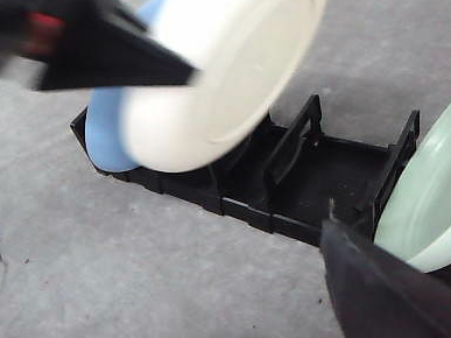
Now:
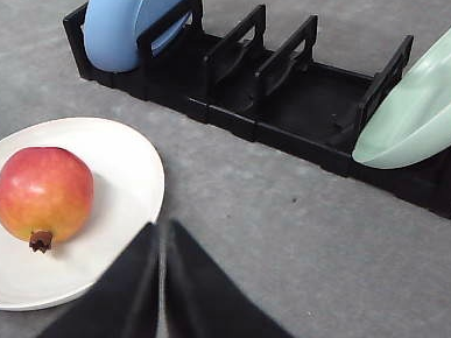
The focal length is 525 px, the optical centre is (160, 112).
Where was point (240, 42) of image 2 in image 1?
hidden
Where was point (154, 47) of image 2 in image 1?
hidden
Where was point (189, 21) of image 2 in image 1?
hidden
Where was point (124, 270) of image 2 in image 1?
on the gripper
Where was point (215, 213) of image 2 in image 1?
[240, 323]
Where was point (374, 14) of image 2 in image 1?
[384, 67]
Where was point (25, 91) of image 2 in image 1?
[46, 194]
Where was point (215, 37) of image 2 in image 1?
hidden
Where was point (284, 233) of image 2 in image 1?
out of view
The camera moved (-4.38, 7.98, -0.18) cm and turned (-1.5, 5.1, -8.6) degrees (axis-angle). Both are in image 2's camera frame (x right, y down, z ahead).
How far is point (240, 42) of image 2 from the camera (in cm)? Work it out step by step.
Match in image 1: hidden, so can't triangulate
Depth ≈ 56.9 cm
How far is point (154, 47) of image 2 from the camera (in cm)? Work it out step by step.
Match in image 1: hidden, so can't triangulate
Depth ≈ 54.6 cm
